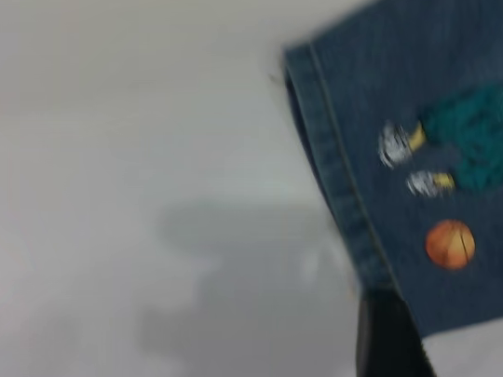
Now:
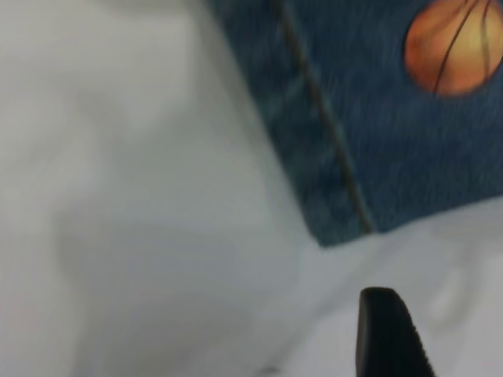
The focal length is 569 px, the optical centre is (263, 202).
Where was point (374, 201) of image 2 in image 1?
[417, 319]
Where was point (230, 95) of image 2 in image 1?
[343, 266]
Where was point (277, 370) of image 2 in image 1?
out of view
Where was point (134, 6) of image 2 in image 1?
[302, 226]
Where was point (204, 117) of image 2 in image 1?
[330, 277]
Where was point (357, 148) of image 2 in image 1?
[406, 291]
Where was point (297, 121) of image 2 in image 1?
[376, 277]
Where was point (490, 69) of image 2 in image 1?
[469, 257]
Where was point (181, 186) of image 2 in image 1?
[317, 311]
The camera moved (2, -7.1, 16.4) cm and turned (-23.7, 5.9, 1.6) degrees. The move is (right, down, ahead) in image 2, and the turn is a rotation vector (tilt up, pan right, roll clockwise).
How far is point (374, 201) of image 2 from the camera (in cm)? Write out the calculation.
Same point in image 1: (417, 319)
Lens distortion: small
Corrected for the turn = (417, 319) rotated by (23.7, -5.9, -1.6) degrees = (355, 77)
Parallax in y = 77 − 201 = -124 px
Pixels from centre = 77 − 202 = -125 px
Depth = (focal length × move down − pixels from centre × move ahead) ÷ parallax = (569 × (-7.1) − (-125) × 16.4) ÷ (-124) = (-4039.9 − (-2050)) ÷ (-124) = -1989.9 ÷ (-124) = 16.0 cm
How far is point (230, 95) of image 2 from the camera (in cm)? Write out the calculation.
Same point in image 1: (343, 266)
Lens distortion: small
Corrected for the turn = (343, 266) rotated by (23.7, -5.9, -1.6) degrees = (284, 24)
Parallax in y = 24 − 95 = -71 px
Pixels from centre = 24 − 202 = -178 px
Depth = (focal length × move down − pixels from centre × move ahead) ÷ parallax = (569 × (-7.1) − (-178) × 16.4) ÷ (-71) = (-4039.9 − (-2919.2)) ÷ (-71) = -1120.7 ÷ (-71) = 15.8 cm
